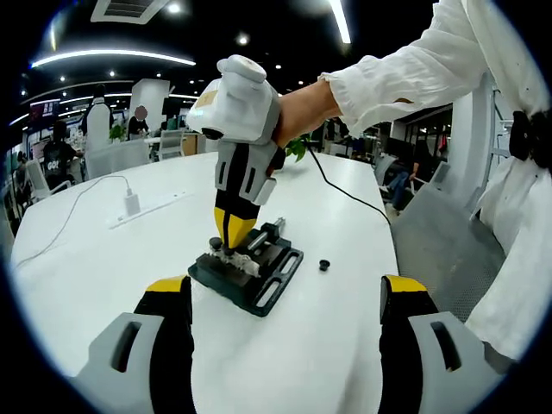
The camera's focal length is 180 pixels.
Tell me how far into the scene the dark stopper near column 216, row 246 sits, measured from the camera. -> about 8.8 inches
Tell me how far into the scene the spot at pixel column 162, row 247 sits, measured from the camera. -> about 11.1 inches
Tell me how far into the scene the spot at pixel column 392, row 78 sits, measured from the camera. -> about 5.3 inches
Tell me how far into the scene the spot at pixel column 164, row 125 sits, measured from the camera. -> about 128.1 inches
